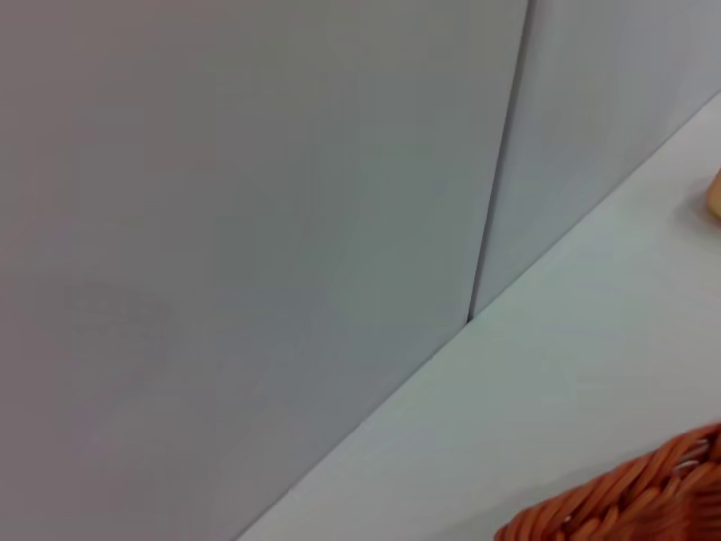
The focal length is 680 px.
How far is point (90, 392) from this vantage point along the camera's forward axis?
179 mm

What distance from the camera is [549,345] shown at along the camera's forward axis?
0.35 m

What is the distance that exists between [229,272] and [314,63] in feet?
0.20

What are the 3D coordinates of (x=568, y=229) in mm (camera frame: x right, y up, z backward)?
(127, 26, -406)

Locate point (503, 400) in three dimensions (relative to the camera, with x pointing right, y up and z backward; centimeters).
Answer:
(7.1, -6.0, -32.6)

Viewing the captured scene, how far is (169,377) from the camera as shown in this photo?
0.653ft

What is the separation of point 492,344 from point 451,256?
7.1 centimetres

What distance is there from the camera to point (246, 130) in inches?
6.80

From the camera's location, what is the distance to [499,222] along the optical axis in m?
0.32

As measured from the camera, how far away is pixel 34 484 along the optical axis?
180 millimetres

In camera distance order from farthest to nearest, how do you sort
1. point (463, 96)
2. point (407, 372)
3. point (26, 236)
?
point (407, 372) > point (463, 96) > point (26, 236)

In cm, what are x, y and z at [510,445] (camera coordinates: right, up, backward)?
(7.1, -7.7, -30.9)

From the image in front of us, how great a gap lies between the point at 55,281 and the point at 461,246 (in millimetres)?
189

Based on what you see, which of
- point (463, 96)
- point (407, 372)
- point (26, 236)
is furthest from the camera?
point (407, 372)

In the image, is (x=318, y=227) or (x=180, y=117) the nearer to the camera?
(x=180, y=117)

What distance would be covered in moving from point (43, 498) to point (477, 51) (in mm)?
191

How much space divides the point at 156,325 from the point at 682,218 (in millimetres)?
346

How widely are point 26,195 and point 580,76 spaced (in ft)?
0.82

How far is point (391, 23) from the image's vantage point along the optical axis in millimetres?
194

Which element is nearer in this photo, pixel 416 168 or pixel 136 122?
pixel 136 122

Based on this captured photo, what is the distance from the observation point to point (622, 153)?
1.346 feet

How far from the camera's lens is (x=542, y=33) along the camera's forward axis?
0.26 m

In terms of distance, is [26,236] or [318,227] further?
[318,227]
